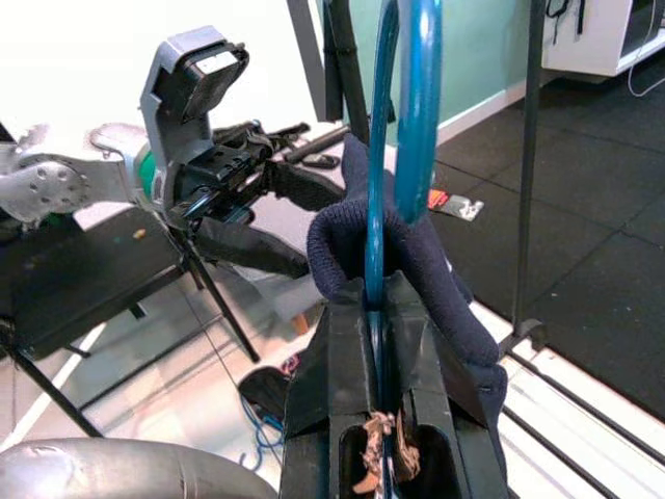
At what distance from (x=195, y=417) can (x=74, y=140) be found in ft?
2.85

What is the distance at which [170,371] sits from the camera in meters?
1.09

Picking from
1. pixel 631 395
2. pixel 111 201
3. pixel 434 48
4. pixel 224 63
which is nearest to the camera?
pixel 434 48

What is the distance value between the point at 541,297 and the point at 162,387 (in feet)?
3.16

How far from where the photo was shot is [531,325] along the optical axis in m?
0.83

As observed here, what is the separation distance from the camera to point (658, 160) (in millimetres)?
1192

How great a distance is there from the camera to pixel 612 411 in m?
0.78

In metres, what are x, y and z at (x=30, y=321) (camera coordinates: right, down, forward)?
(-0.618, 0.154, 0.841)

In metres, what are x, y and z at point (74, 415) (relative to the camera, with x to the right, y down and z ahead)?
(-0.559, 0.365, 0.889)

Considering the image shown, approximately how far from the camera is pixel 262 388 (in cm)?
99.1

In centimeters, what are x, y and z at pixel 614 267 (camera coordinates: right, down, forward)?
(66.4, 5.1, 97.4)

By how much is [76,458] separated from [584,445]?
0.82 m

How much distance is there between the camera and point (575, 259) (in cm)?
101.6

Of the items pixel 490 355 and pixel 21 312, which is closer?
pixel 490 355

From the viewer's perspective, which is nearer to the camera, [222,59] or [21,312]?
[222,59]

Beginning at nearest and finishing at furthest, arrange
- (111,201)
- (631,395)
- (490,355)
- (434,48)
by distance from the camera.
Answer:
1. (434,48)
2. (490,355)
3. (111,201)
4. (631,395)

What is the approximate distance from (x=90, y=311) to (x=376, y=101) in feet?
2.97

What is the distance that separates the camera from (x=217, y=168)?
250mm

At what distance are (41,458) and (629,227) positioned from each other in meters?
1.24

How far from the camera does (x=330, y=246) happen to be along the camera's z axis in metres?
0.11

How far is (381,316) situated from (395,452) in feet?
0.09

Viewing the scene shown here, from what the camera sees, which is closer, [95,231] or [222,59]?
[222,59]

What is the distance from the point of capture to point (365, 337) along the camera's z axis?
0.241 feet
